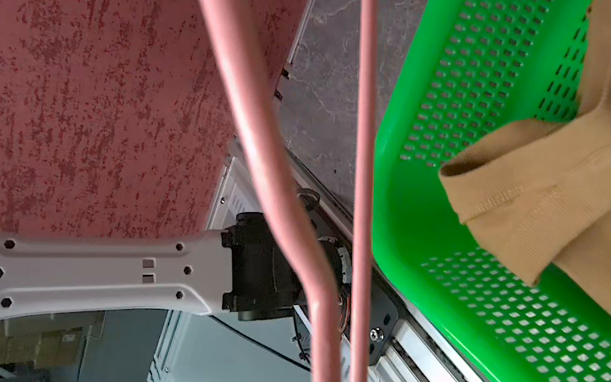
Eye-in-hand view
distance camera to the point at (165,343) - 889 mm
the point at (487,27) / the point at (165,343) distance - 793 mm
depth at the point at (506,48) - 324 mm
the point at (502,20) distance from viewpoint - 314 mm
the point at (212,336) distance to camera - 735 mm
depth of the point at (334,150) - 527 mm
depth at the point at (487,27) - 314 mm
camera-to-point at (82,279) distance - 321 mm
